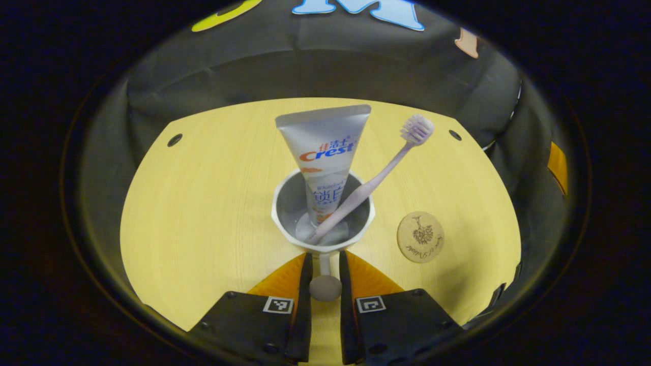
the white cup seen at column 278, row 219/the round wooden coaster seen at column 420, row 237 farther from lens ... The round wooden coaster.
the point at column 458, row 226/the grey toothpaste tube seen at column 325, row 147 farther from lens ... The point at column 458, row 226.
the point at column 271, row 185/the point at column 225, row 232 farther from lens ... The point at column 271, row 185.
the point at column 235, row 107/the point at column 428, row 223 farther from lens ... The point at column 235, row 107.
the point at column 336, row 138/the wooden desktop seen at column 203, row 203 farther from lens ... The wooden desktop seen at column 203, row 203.
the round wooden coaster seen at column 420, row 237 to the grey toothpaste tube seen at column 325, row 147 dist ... 0.245 m.
